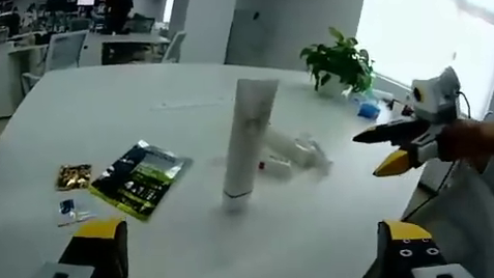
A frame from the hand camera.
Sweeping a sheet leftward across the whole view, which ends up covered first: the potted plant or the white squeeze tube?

The potted plant.

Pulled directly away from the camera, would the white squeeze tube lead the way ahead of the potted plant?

No.

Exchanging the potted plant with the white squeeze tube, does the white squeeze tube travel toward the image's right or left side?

Right.

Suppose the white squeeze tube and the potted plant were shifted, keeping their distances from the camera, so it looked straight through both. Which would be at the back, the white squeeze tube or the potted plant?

The potted plant.

